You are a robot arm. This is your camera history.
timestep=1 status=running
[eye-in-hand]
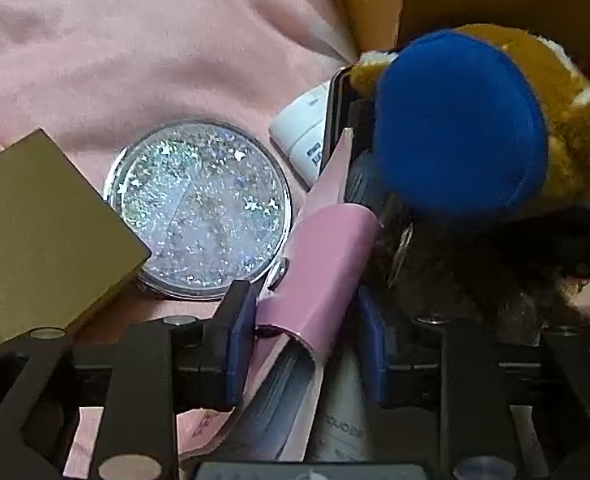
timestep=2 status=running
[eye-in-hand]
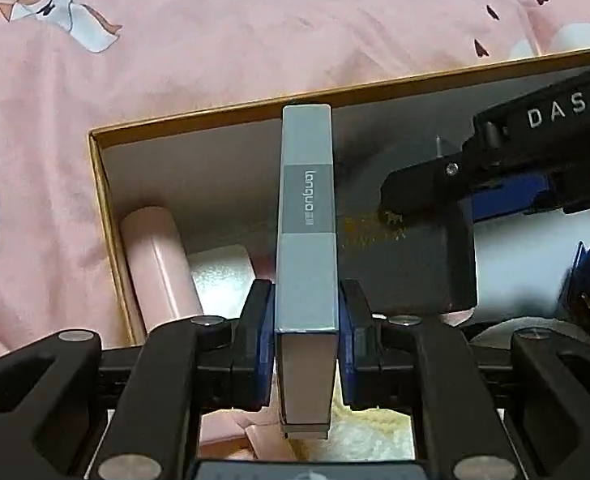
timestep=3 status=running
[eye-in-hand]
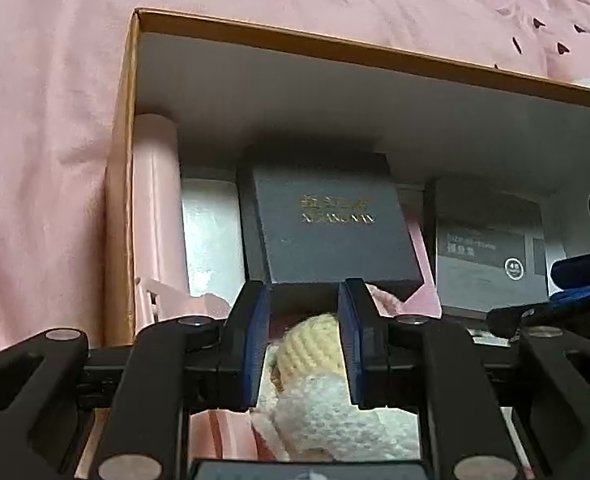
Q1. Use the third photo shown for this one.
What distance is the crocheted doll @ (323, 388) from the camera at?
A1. About 212 mm

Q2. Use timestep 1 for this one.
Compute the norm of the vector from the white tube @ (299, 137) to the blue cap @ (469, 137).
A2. About 107 mm

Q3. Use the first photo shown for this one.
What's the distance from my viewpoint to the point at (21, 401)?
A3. About 76 mm

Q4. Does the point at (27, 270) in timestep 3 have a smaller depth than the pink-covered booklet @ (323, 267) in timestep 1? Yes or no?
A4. No

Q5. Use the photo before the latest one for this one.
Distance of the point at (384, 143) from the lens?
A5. About 296 mm

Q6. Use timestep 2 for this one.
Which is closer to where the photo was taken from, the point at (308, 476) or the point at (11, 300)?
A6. The point at (308, 476)

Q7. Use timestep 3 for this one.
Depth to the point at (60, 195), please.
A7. About 277 mm

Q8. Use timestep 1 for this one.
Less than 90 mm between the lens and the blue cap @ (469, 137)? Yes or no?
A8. No

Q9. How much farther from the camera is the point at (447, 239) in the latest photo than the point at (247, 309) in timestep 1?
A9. 202 mm

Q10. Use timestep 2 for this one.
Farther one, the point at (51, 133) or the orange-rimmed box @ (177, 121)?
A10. The point at (51, 133)

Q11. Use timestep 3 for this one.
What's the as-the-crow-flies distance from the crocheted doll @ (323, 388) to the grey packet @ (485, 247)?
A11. About 170 mm

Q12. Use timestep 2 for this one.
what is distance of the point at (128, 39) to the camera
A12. About 360 mm

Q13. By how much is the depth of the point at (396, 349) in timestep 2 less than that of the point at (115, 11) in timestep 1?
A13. 129 mm

